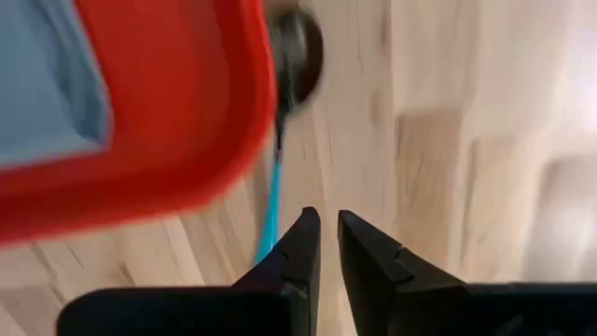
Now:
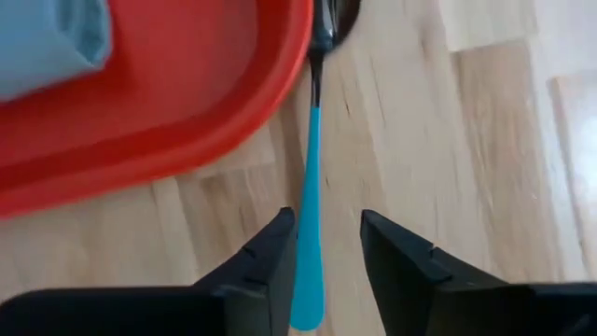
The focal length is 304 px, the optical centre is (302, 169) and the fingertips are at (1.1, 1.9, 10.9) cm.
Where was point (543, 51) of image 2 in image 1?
[472, 116]
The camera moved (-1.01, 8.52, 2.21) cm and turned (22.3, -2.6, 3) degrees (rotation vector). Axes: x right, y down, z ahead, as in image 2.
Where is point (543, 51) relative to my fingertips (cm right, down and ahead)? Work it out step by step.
In image 1: (472, 116)
Lens distortion: small
Without the rotation = (472, 116) rotated by (-22.3, 2.6, -3) degrees = (491, 226)
Parallax in y = 226 - 51 = 175 px
Pixels from centre = 226 - 169 = 57 px
Depth = (focal length · move down - pixels from centre · move ahead) / parallax = (304 · 8.52 - 57 · 2.21) / 175 = (2590.08 - 125.97) / 175 = 2464.11 / 175 = 14.1 cm
Right of the camera = (x - centre x) · depth / focal length = (543 - 302) · 14.1 / 304 = 11.2 cm
Down from the camera = (y - centre y) · depth / focal length = (51 - 169) · 14.1 / 304 = -5.5 cm
From the fingertips = (right, down, depth) - fingertips = (11.2, -5.5, 14.1) - (1.1, 1.9, 10.9) = (10.1, -7.4, 3.2) cm
Would closing now pinch that exact spot? no
